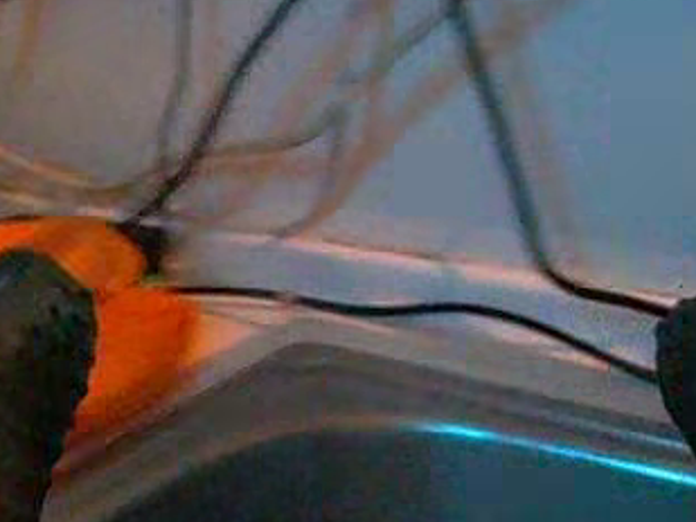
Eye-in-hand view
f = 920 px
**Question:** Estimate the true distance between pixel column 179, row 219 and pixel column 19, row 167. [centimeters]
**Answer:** Approximately 15.4 cm

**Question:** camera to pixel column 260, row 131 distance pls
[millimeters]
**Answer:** Approximately 517 mm

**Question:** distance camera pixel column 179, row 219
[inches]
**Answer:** Approximately 22.5 in

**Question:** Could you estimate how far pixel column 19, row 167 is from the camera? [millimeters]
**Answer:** Approximately 642 mm

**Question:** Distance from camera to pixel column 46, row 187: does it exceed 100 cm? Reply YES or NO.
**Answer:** NO

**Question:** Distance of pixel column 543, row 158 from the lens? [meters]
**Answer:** Approximately 0.434 m

